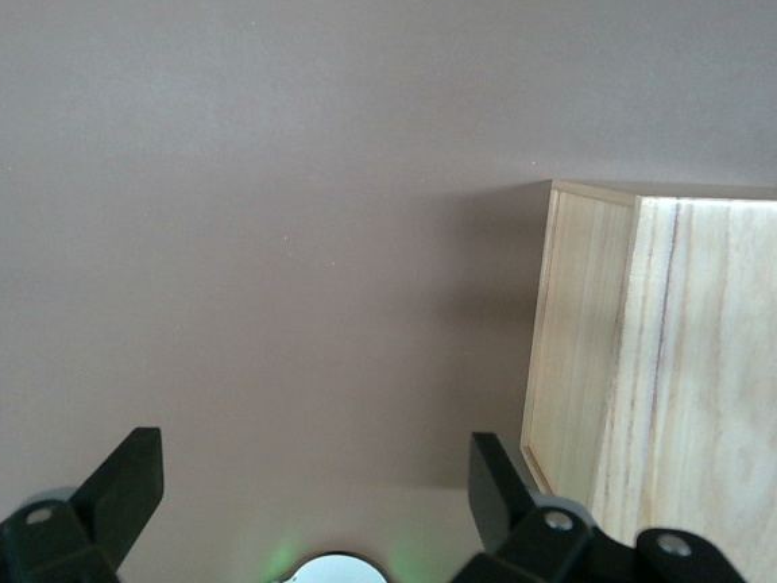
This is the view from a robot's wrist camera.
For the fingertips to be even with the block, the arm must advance 26.3 cm.
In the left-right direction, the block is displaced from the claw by 26.1 cm to the right.
